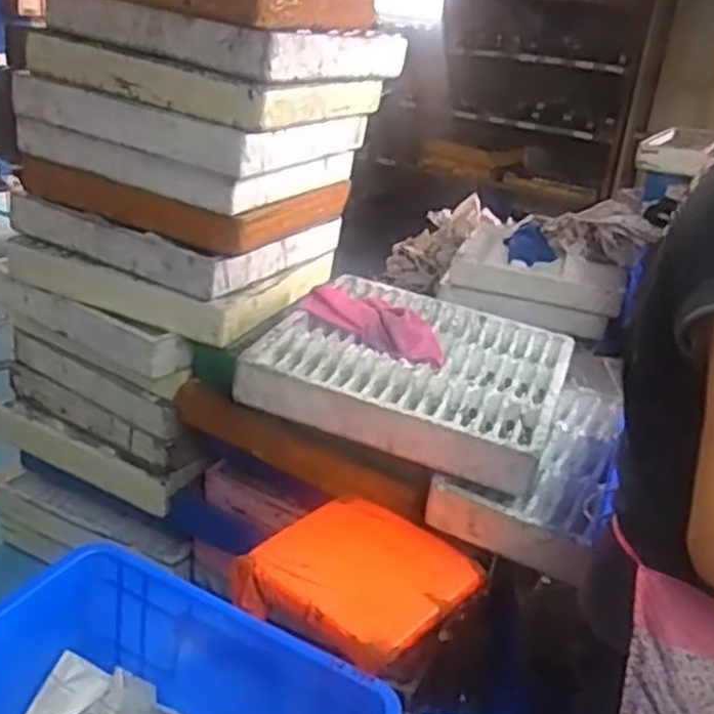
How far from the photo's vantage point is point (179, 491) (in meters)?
1.768

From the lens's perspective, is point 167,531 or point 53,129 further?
point 167,531

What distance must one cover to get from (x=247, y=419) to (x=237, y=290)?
0.862 ft

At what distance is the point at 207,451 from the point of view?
173.4 centimetres

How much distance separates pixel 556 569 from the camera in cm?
127.2

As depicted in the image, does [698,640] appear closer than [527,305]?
Yes

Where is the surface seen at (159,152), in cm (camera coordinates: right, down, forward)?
(-36.5, -37.8, 147.4)

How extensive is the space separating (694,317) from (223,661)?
526mm

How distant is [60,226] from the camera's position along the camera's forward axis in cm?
166.0

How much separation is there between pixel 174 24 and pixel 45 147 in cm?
39.9

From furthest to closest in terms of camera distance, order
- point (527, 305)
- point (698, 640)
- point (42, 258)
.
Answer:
point (527, 305) > point (42, 258) > point (698, 640)

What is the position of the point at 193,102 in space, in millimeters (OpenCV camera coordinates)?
(-295, -457, 1435)

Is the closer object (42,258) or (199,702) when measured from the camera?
(199,702)

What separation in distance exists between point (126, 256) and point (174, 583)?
99.3cm

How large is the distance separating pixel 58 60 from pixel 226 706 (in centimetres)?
124.7

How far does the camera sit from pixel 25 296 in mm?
1705

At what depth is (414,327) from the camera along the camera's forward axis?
162.4 cm

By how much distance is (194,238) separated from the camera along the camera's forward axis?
1570 millimetres

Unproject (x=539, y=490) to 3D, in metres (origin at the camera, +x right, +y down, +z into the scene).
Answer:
(0.308, 0.224, 1.375)

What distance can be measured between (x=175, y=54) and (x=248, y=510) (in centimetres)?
90.6

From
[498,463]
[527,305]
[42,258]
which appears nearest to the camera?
[498,463]

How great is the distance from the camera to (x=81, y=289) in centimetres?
166.2

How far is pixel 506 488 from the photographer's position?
133.6cm
